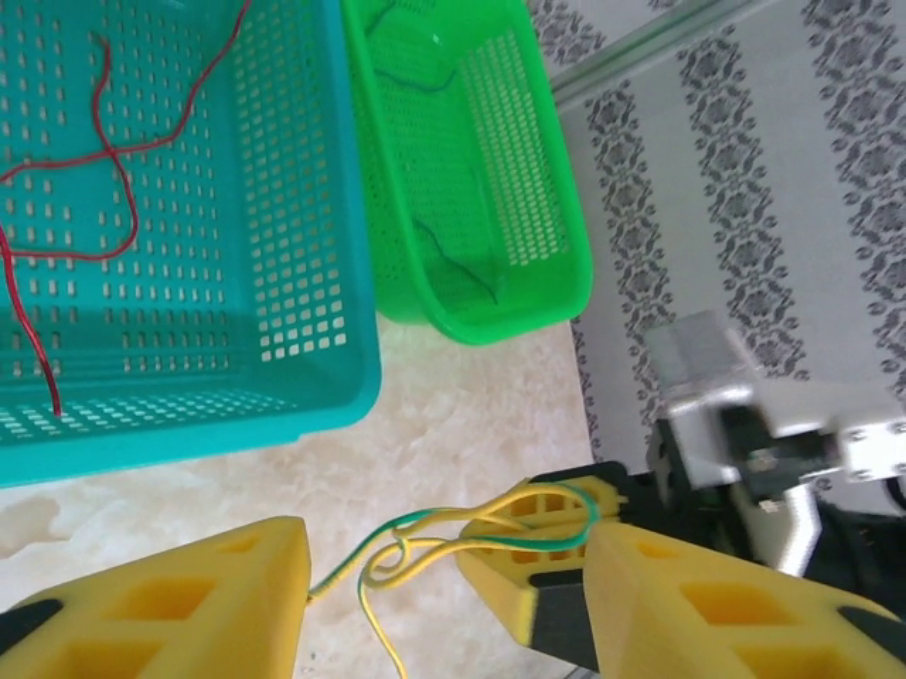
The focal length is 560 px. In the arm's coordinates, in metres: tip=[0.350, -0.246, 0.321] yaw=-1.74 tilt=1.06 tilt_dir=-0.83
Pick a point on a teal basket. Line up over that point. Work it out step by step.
Teal basket: pixel (224, 338)
Going straight down, the gripper lands at: (24, 525)
Gap right in the picture ≈ 0.091 m
Gap up in the picture ≈ 0.123 m
Picture right, in the arm's axes = (cos(yaw), sin(yaw)) = (cos(-1.74), sin(-1.74)) = (-0.168, -0.986)
Picture up, in the arm's axes = (-sin(yaw), cos(yaw)) = (0.986, -0.168)
Move = gap right × picture right + gap up × picture up = 0.091 × (-0.168, -0.986) + 0.123 × (0.986, -0.168) = (0.106, -0.110) m
Target = tip + move = (0.350, -0.246) + (0.106, -0.110) = (0.456, -0.356) m
Length of the move = √(0.106² + (-0.110)²) = 0.153 m
Already lined up (within 0.02 m)? 0.153 ≥ 0.02, so no
